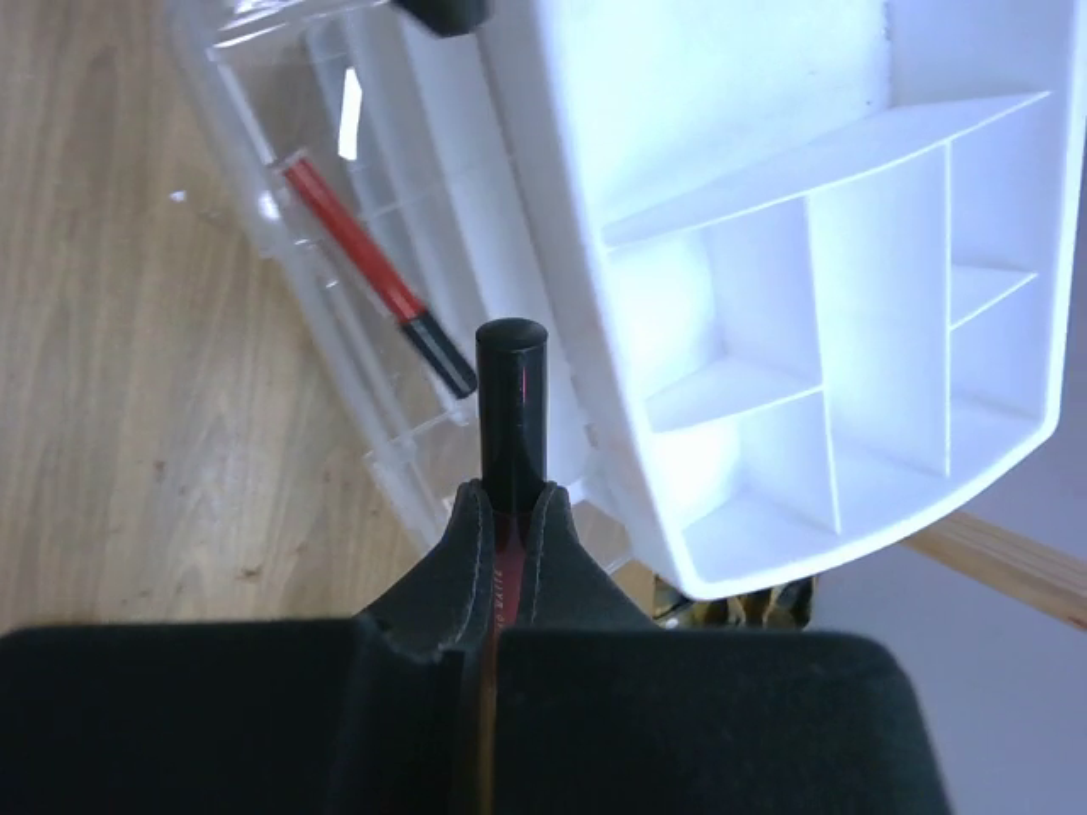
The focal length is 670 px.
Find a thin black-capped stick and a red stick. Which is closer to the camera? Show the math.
Thin black-capped stick: pixel (513, 399), depth ≈ 11.9 cm
Red stick: pixel (376, 262), depth ≈ 22.7 cm
Depths: 11.9 < 22.7
Closer to the camera: thin black-capped stick
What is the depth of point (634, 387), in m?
0.20
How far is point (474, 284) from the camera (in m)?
0.26
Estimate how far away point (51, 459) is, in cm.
32.4
